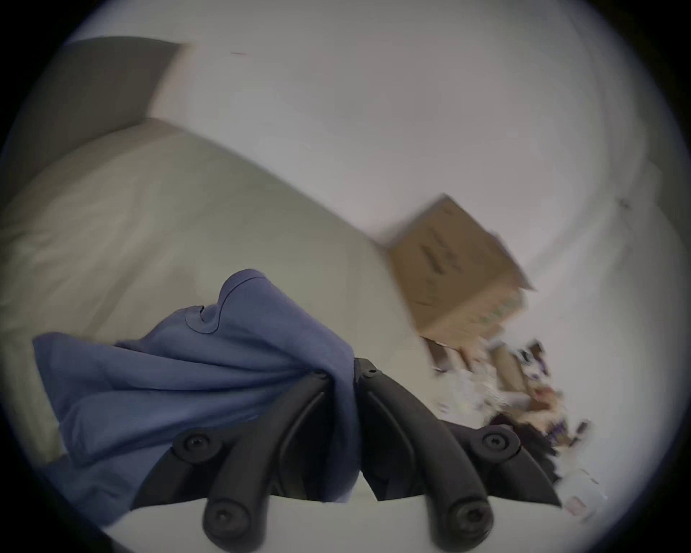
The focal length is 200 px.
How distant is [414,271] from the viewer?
38.92 inches

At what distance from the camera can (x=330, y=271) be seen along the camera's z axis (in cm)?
61.9

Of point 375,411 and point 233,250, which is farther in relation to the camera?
point 233,250

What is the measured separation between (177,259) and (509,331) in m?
3.122

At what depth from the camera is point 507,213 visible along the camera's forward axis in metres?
1.152

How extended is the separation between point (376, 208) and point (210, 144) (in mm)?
852

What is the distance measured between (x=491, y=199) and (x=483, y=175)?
0.697 feet

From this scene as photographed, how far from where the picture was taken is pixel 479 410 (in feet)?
2.177

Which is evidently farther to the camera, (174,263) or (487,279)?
(487,279)

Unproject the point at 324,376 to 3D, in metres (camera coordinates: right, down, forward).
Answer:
(-0.010, 0.047, 0.090)

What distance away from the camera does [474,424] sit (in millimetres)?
587

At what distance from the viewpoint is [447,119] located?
70.8cm

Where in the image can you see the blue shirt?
(180, 374)

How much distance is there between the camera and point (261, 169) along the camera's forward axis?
72.7 centimetres

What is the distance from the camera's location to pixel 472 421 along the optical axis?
0.585 metres

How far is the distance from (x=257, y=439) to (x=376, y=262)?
939mm

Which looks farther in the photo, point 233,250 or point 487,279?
point 487,279

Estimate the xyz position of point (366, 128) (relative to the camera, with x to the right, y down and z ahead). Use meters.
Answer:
(0.090, -0.651, 0.741)
